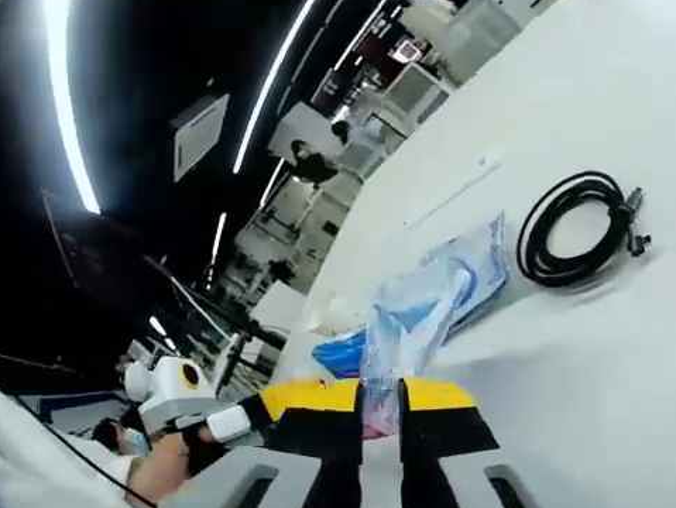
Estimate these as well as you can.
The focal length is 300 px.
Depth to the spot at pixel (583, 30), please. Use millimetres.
269 mm
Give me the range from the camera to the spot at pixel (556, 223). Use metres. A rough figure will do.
0.21 m
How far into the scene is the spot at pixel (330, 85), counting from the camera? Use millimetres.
3312 mm
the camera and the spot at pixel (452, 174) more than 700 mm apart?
no
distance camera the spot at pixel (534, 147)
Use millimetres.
296 mm
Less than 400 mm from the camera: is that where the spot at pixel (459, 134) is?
no
